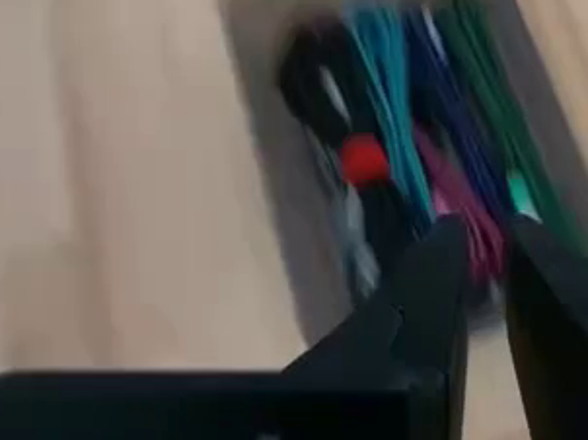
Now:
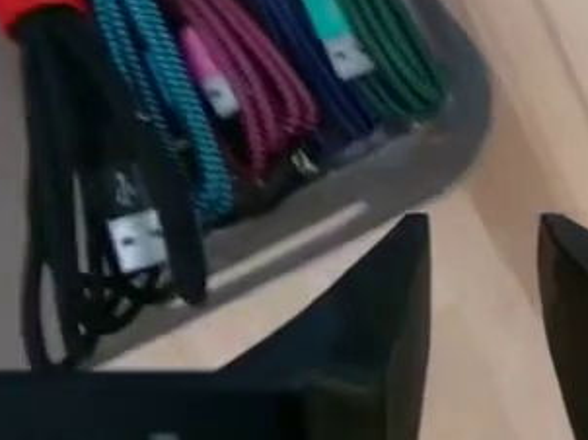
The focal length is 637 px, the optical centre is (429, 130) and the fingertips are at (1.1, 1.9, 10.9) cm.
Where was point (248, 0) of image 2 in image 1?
[469, 174]
